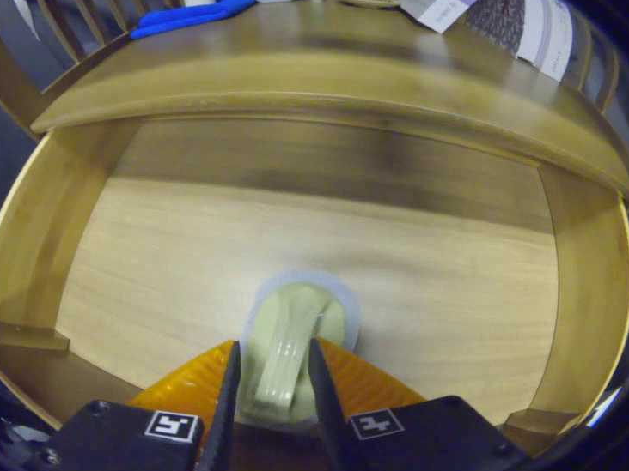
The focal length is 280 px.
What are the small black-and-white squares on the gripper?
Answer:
Printed square markers
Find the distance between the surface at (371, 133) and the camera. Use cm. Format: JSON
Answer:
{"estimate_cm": 26.0}
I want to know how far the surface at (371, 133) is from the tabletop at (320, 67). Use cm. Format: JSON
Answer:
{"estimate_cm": 13.8}
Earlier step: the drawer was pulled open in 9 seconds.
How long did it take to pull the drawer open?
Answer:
It took 9 seconds.
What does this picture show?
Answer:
A gripper with orange and black fingers reaches into an open wooden drawer that has a round, pale lid-like object with a clear strip across it inside.
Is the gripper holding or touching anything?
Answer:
The gripper's fingers are on either side of a round, pale object with a clear strip, but it's hard to tell whether they are touching it.
